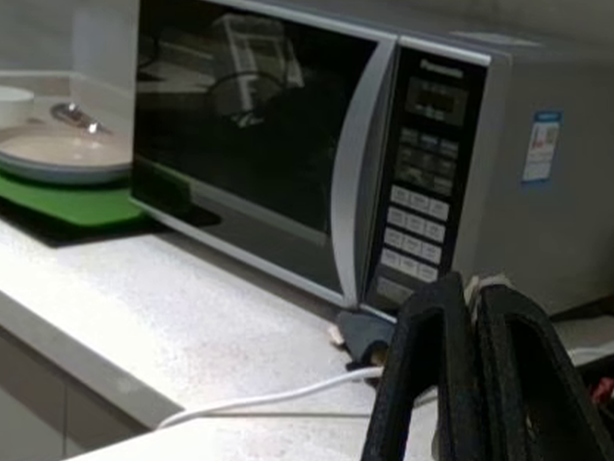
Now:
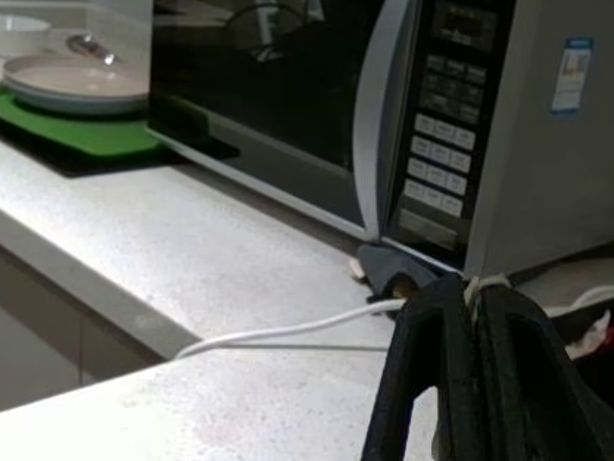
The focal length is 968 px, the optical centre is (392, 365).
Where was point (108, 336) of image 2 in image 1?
[92, 405]
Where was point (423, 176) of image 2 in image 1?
[399, 245]
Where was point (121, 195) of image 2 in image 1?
[104, 264]
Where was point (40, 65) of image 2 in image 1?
[25, 136]
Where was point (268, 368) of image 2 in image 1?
[249, 437]
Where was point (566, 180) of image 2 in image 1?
[538, 246]
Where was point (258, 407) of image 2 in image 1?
out of view
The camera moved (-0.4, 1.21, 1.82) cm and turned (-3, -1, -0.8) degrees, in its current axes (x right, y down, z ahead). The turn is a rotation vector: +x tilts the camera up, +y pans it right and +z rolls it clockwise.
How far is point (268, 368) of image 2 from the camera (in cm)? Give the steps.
Same point in image 1: (249, 437)
Lens distortion: small
Corrected for the turn = (249, 437) rotated by (3, 1, 0.8) degrees = (266, 384)
Parallax in y = 384 − 368 = 16 px
Pixels from centre = 384 − 365 = 19 px
Depth = (focal length × move down − pixels from centre × move ahead) ÷ parallax = (968 × 1.21 − 19 × 1.82) ÷ 16 = (1171.28 − 34.58) ÷ 16 = 1136.7 ÷ 16 = 71.0 cm
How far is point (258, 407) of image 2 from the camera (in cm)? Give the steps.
Same point in image 1: out of view, so can't triangulate
Estimated depth ≈ 67.4 cm
